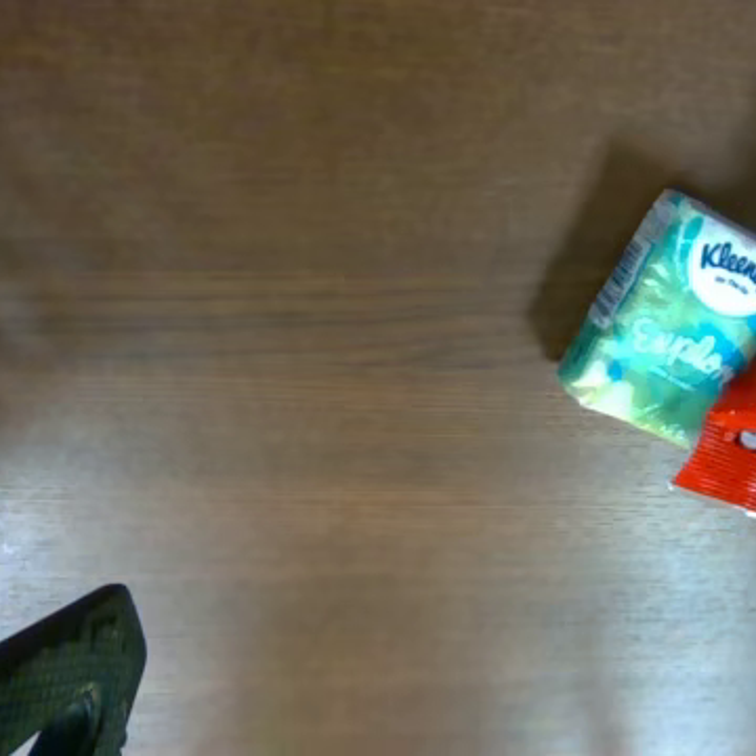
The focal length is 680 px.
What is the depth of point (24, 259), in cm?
21.8
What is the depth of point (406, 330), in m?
0.242
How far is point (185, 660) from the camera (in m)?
0.307
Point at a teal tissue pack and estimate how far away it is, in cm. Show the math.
Pixel: (700, 290)
Opposite edges: (623, 418), (737, 227)
Size in pixels = sqrt((737 - 623)^2 + (418 - 227)^2) = 222 px
Physical size: about 7.1 cm
Depth = focal length * physical size / size in pixels = 680 * 7.1 / 222 = 21.7 cm
